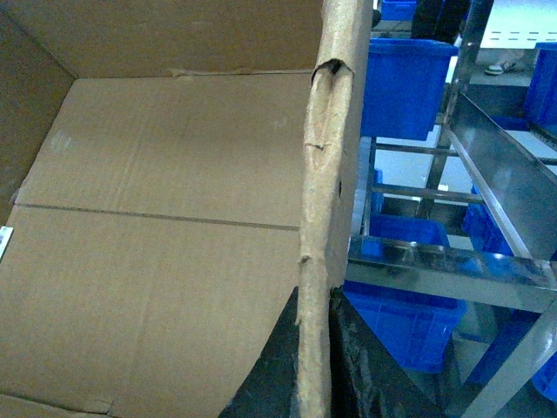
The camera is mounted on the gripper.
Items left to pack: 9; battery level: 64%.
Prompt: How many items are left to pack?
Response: There are 9 items left to pack.

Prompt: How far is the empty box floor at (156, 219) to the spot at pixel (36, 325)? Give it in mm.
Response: 122 mm

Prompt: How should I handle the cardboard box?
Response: Gently, without crushing its sides.

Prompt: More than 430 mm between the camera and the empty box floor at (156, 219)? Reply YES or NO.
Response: NO

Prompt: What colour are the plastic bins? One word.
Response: Blue

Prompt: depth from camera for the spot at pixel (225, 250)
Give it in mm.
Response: 265 mm

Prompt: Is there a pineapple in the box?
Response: No, there isn't.

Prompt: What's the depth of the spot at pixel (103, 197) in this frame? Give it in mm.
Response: 305 mm

